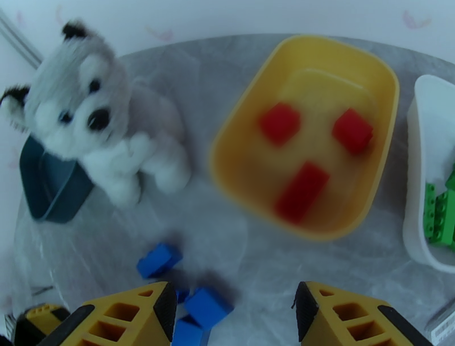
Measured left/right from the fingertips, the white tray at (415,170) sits 19.4cm right.
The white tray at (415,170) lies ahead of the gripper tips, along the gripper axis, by 12.2cm.
